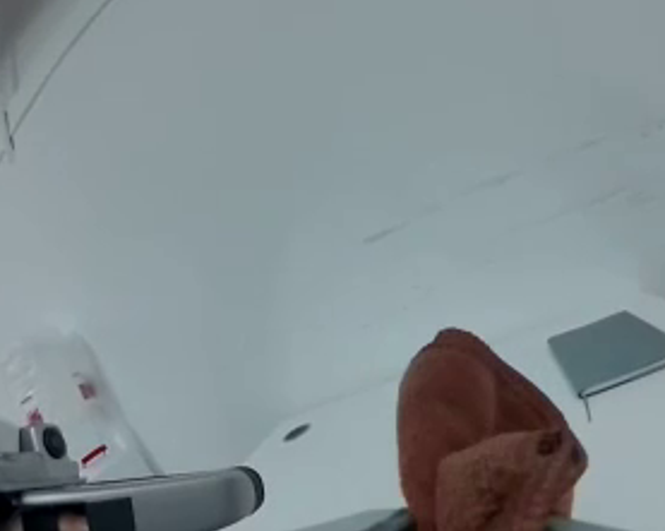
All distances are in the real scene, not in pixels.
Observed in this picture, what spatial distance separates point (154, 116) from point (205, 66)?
0.691ft

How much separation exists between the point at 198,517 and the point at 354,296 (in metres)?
0.715

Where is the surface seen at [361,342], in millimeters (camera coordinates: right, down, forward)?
(64, 180, 855)

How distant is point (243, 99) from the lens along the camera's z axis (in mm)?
937

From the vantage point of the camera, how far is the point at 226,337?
40.17 inches

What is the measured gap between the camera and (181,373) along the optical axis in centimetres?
111.5

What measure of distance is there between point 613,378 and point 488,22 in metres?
0.753

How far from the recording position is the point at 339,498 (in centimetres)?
43.9

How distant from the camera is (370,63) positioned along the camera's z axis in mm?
797

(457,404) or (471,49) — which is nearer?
(457,404)

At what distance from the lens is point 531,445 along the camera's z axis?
78mm

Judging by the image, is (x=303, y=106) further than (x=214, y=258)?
No

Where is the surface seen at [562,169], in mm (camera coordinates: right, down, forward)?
(451, -217, 644)

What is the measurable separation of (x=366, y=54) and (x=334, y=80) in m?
0.090

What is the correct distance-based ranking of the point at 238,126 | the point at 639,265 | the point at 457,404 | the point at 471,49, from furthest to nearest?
the point at 238,126 > the point at 471,49 > the point at 639,265 > the point at 457,404

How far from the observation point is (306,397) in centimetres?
93.4

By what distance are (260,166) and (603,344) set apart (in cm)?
83.7

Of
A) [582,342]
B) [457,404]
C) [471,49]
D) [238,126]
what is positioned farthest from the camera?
[238,126]

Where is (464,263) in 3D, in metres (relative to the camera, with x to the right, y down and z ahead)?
(0.276, -0.011, 0.742)

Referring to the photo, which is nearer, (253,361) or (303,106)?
(303,106)

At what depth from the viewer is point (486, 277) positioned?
28.52 inches

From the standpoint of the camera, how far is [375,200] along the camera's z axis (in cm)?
81.4

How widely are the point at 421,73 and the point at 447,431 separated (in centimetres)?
81.6
